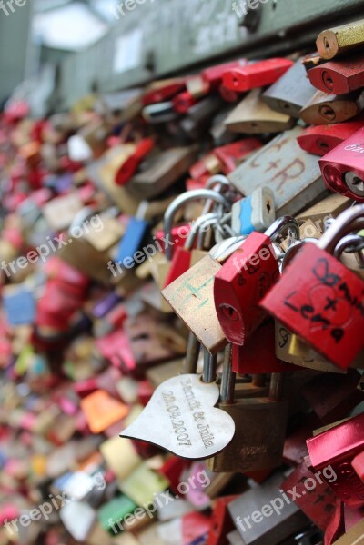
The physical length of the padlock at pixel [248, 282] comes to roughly 6.1 cm.
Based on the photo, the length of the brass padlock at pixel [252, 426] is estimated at 6.7 cm.
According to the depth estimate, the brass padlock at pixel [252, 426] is 41.8 cm from the camera.
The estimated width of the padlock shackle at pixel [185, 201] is 3.8 cm.
